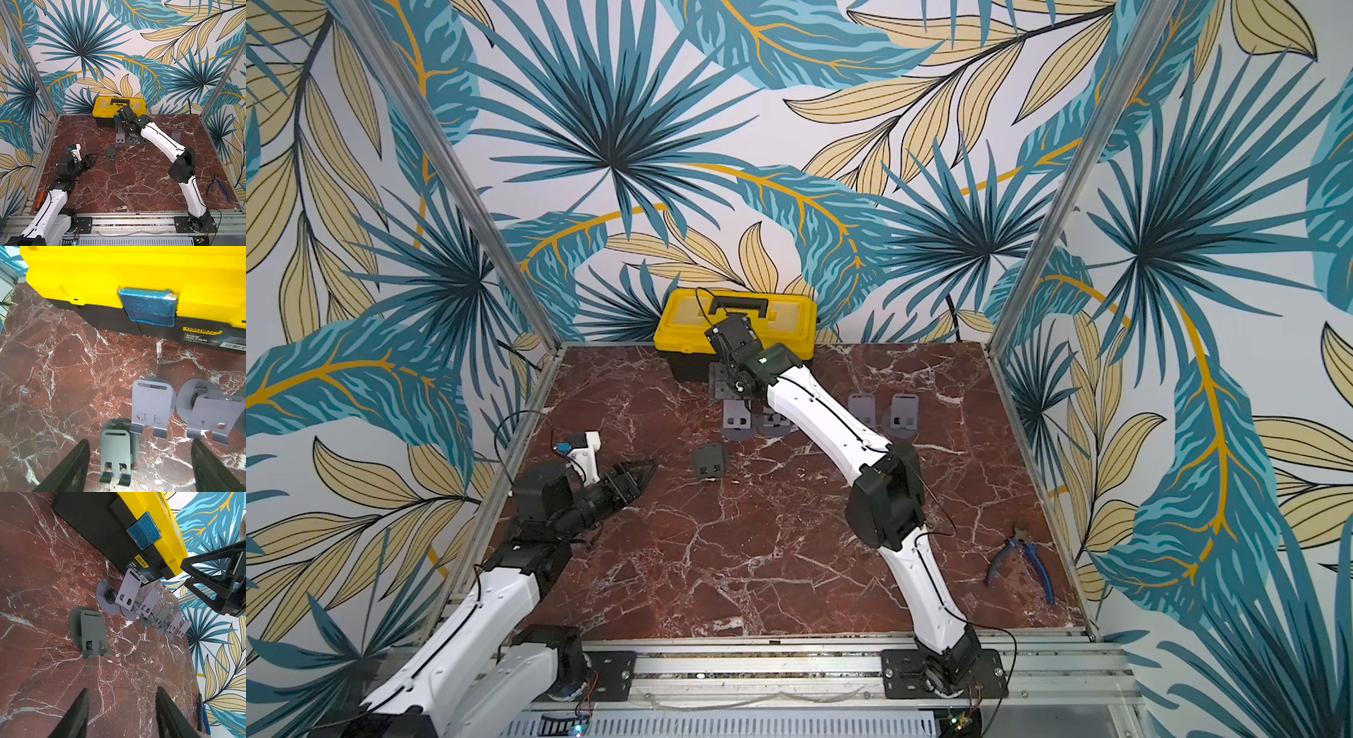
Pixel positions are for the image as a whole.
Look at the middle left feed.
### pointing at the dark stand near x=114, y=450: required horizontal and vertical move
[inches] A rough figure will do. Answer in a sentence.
In its own frame, the gripper should go toward the dark stand near x=114, y=450 by 2 inches left and 6 inches down.

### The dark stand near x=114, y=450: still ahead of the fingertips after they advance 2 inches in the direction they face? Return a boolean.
True

